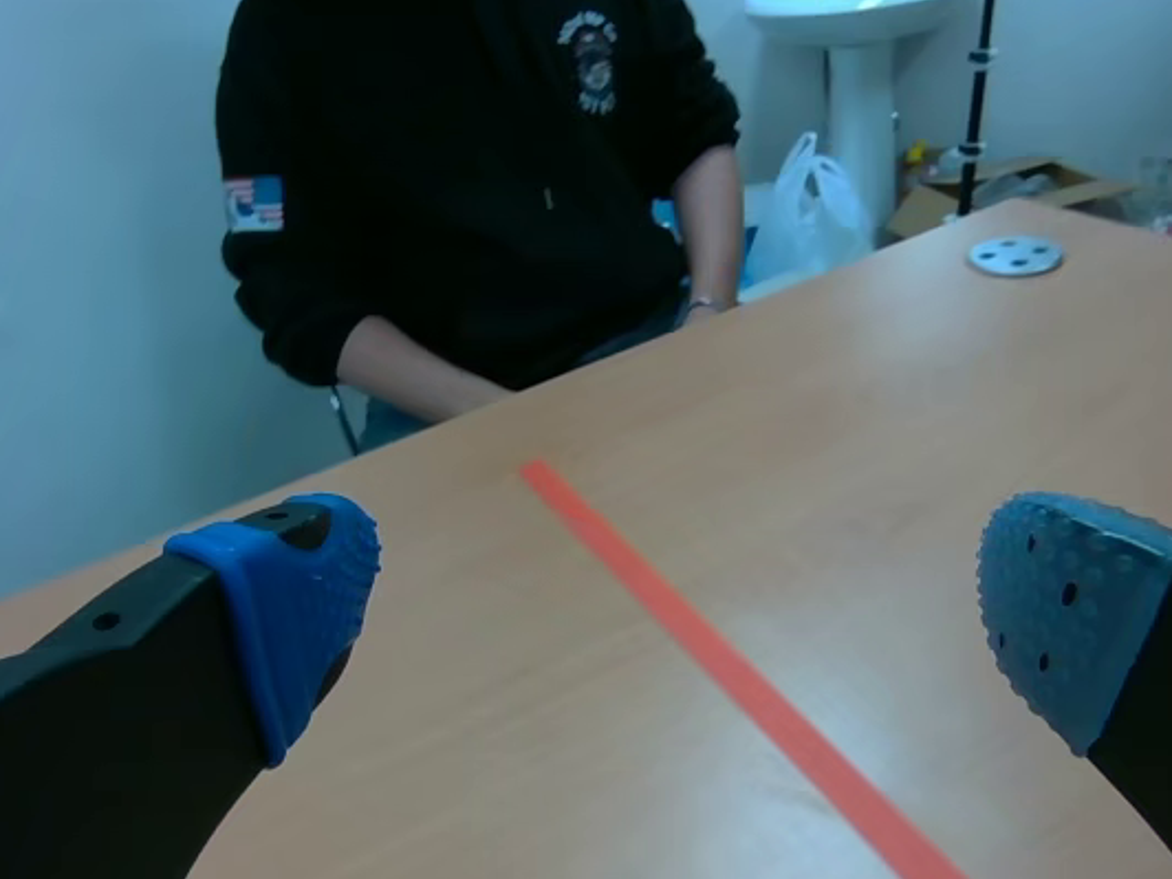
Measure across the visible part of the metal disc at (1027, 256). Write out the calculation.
Real size ~ 7.5 cm
Endpoints: (968, 256), (1062, 256)
Size in the image = 1062 - 968 = 94 px
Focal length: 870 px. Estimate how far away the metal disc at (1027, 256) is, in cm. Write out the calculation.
Depth = focal length * real size / size in the image = 870 * 7.5 / 94 = 69.4 cm
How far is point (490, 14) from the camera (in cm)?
75.6
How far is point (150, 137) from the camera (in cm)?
83.6
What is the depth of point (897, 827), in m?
0.34
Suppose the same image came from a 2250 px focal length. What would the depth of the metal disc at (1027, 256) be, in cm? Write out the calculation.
Depth = focal length * real size / size in the image = 2250 * 7.5 / 94 = 179.5 cm
